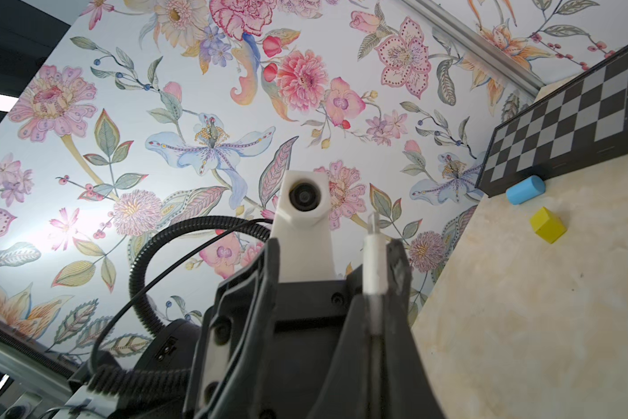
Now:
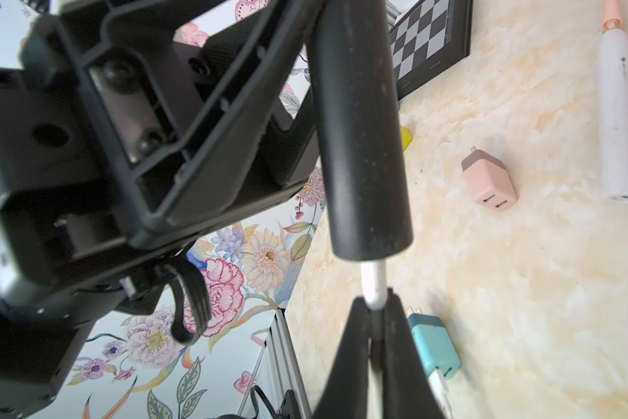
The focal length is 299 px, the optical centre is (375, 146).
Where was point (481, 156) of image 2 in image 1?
out of view
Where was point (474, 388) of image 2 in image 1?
out of view
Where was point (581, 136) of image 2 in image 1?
out of view
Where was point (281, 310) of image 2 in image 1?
hidden
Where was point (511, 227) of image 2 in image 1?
out of view
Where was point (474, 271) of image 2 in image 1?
out of view
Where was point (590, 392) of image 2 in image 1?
out of view
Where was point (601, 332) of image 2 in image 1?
out of view
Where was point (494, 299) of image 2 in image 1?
out of view
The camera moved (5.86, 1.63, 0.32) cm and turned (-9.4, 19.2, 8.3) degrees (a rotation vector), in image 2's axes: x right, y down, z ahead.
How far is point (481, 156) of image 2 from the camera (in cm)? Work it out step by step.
Same point in image 1: out of view, so can't triangulate
Depth ≈ 28.5 cm
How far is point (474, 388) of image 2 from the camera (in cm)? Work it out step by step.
Same point in image 1: out of view, so can't triangulate
Depth ≈ 25.4 cm
